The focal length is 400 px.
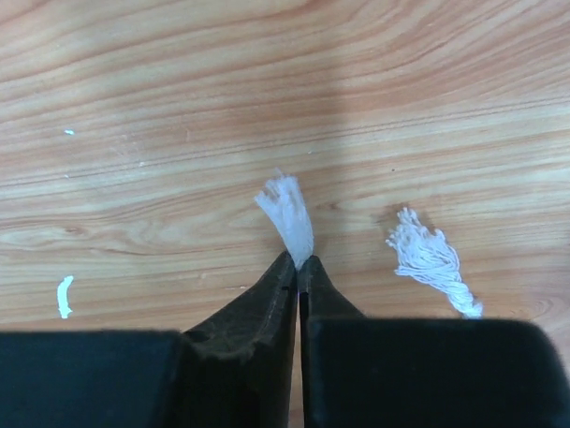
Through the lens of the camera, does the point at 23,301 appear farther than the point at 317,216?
Yes

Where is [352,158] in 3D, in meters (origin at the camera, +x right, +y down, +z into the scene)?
(0.020, -0.016, 0.117)

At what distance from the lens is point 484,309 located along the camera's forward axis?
175 millimetres

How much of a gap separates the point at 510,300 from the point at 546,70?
11.0 cm

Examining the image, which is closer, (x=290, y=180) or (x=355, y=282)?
(x=290, y=180)

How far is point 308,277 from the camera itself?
120mm

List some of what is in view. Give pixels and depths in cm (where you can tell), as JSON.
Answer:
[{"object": "white thread tuft", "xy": [286, 213]}, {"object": "wooden table", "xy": [531, 105], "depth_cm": 10.3}]

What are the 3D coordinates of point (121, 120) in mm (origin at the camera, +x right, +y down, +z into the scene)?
(-43, -25, 110)

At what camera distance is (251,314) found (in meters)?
0.092

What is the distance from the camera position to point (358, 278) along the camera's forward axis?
0.522 ft

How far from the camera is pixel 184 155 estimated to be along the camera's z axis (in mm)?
118

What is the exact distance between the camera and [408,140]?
0.112m

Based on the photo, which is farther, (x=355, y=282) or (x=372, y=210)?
(x=355, y=282)

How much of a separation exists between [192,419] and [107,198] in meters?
0.102

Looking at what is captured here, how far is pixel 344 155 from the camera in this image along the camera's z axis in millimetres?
116

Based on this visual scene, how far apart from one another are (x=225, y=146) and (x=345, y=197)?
41 mm

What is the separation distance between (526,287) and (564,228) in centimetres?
3.7

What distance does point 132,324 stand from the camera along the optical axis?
0.185m
